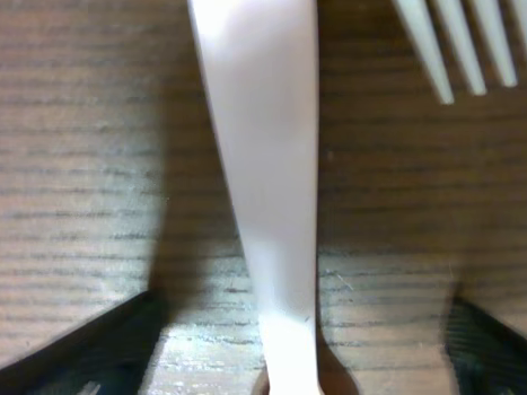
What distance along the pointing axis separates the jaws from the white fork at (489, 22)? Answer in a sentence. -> Only counting the approach direction, the white fork at (489, 22) is forward of the fingertip plane by 0.2 inches.
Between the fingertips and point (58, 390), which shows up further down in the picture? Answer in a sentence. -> In the picture, point (58, 390) appears further down.
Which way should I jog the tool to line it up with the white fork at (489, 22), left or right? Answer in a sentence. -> Relative to the gripper, the white fork at (489, 22) is on the right.
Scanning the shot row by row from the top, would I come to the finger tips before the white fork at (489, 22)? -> No.
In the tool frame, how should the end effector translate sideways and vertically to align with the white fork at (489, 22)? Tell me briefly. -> Move the gripper 1.4 inches right and 2.8 inches up.
